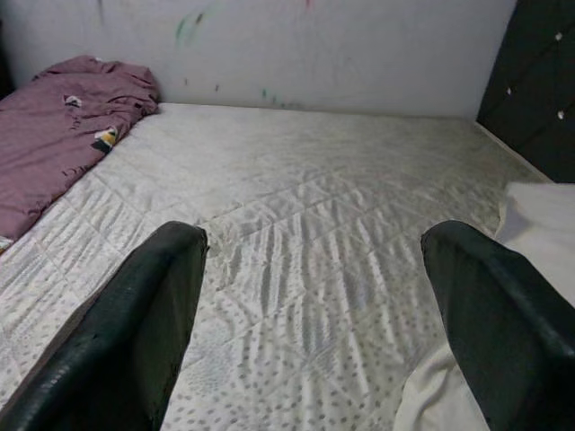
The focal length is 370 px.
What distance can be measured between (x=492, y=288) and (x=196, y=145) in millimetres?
1060

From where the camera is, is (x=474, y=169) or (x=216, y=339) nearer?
(x=216, y=339)

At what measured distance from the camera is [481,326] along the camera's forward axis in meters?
0.076

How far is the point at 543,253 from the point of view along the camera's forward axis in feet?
1.657

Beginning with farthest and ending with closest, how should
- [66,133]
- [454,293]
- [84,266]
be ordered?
1. [66,133]
2. [84,266]
3. [454,293]

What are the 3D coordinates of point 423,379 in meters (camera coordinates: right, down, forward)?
(0.161, 0.198, 0.432)

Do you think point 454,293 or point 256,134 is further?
point 256,134

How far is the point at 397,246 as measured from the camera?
0.719m

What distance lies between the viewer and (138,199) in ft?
2.666

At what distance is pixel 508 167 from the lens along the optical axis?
1.055m

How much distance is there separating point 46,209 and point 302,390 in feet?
2.126

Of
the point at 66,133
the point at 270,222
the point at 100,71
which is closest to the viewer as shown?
the point at 270,222

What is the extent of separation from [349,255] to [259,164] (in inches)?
16.18

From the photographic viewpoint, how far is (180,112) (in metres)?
1.298

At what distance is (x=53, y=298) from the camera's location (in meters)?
0.568

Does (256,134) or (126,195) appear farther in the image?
(256,134)

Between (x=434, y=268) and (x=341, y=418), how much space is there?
0.407 m

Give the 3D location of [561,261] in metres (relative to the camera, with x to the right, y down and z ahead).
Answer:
(0.361, 0.066, 0.483)

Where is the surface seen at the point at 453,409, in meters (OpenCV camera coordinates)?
(0.189, 0.226, 0.418)

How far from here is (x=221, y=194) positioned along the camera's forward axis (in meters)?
0.847

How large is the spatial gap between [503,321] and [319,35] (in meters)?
1.363

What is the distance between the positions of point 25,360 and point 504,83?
1433 millimetres

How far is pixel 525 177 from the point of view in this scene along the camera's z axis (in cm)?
100.4
